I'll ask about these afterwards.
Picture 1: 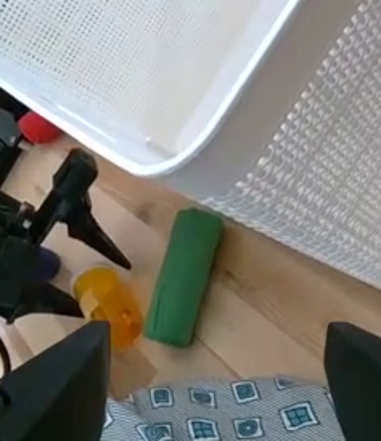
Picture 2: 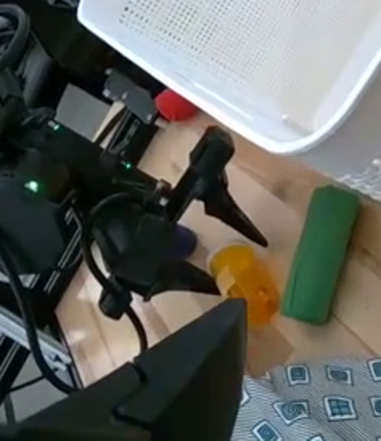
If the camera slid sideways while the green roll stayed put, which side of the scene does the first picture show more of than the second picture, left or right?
right

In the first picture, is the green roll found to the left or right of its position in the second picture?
left

